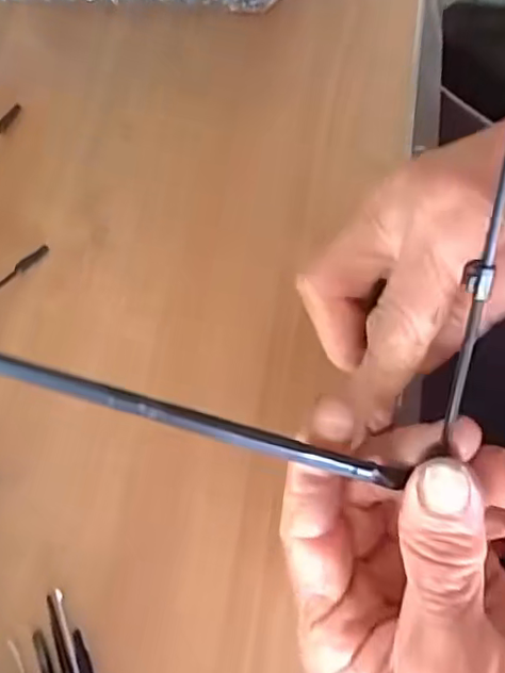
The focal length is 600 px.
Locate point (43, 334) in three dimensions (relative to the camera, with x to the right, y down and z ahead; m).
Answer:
(-0.103, -0.004, 0.285)

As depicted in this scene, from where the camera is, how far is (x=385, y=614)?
0.212m

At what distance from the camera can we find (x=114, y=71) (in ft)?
1.023

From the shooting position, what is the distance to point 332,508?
20.6 centimetres

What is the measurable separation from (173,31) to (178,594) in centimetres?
29.0

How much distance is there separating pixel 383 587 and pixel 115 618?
11.7 cm

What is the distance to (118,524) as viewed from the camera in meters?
0.276

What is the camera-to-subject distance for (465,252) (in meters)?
0.192

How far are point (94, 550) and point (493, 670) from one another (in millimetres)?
158

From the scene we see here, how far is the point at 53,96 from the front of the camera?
0.308m

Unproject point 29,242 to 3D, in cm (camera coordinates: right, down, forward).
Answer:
(-11.5, -5.0, 29.2)

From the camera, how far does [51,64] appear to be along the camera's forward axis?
12.34 inches

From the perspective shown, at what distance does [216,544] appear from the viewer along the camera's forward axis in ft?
0.942

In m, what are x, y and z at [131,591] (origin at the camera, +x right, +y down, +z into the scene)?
(-0.054, 0.103, 0.274)

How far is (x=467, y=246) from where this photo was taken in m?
0.191
